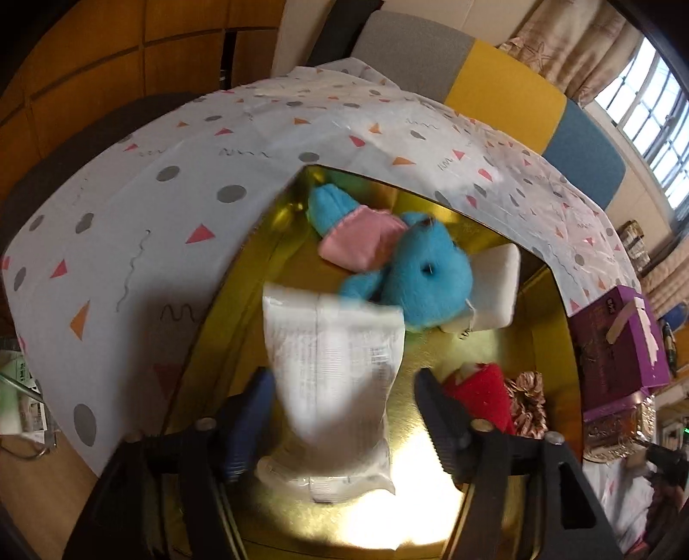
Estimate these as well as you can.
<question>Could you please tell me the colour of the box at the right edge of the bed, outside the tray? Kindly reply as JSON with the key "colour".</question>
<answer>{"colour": "purple"}</answer>
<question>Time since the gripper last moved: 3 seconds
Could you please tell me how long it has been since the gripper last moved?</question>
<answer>It has been 3 seconds since the gripper last moved.</answer>
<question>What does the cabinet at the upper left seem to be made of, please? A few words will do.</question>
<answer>Brown wood</answer>
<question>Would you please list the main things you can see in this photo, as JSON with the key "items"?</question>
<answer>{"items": ["shiny box or tray", "plush toy", "white packet", "white block", "red fabric item", "scrunchie", "box with a ribbon-like strip", "patterned sheet", "headboard", "curtains", "window", "wooden cabinet", "gripper jaws"]}</answer>
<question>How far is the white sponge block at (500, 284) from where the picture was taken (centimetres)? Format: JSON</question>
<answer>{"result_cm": 17.0}</answer>
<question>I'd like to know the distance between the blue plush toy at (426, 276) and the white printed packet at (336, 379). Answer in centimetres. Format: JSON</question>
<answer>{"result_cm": 8.9}</answer>
